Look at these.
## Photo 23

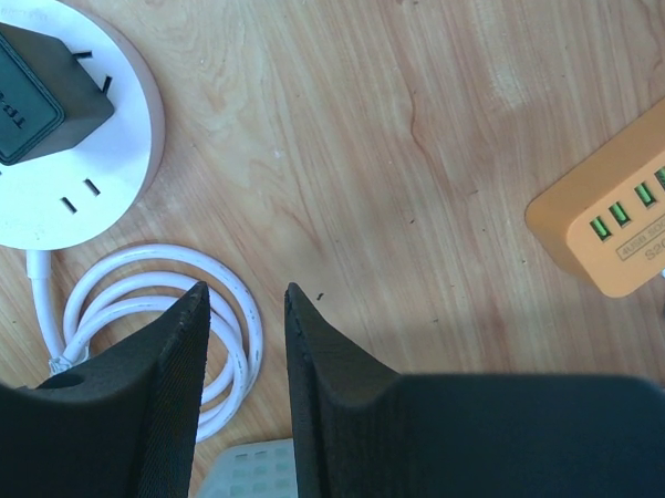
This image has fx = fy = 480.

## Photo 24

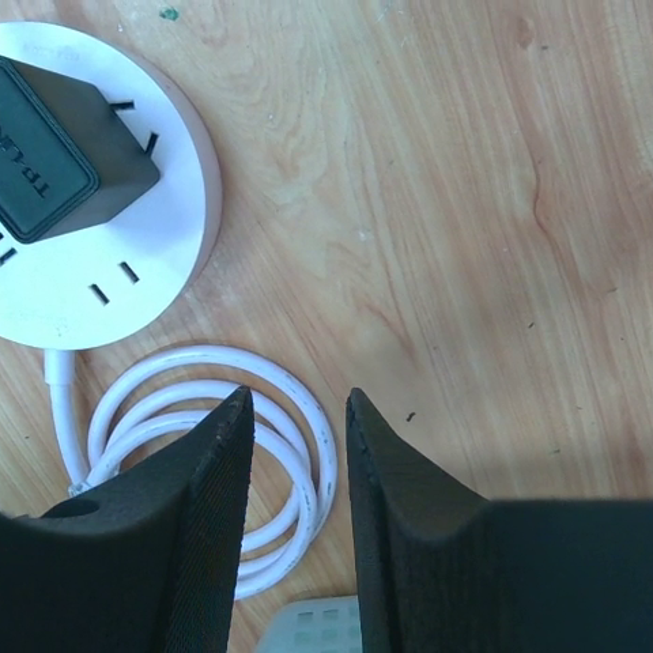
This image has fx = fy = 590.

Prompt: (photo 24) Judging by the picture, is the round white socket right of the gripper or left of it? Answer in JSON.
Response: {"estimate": "left"}

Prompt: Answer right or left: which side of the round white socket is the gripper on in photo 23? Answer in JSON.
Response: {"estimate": "right"}

